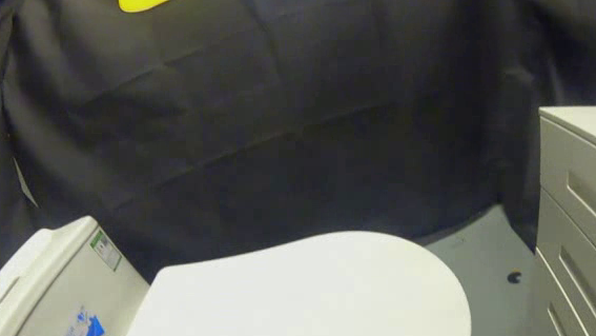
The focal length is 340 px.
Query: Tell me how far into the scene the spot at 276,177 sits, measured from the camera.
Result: 1059 mm.
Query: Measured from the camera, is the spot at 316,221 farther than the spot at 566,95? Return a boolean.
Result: True
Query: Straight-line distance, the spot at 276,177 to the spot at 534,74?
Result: 867 mm.
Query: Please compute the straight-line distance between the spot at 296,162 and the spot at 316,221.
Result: 233 mm.
